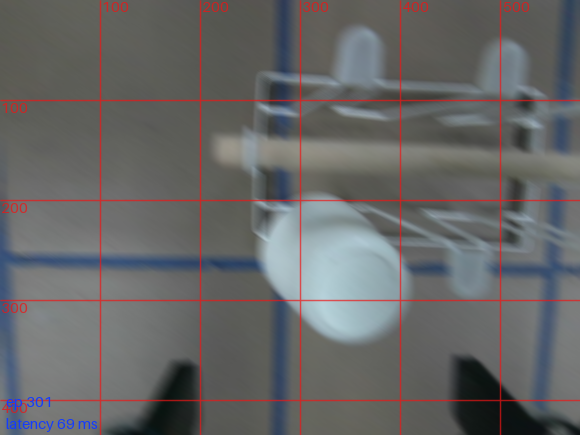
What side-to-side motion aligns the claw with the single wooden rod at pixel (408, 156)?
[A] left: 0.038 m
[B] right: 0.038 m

[B] right: 0.038 m

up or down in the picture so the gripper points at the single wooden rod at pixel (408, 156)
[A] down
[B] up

[B] up

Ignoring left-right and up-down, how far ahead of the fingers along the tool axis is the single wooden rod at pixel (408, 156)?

0.031 m.

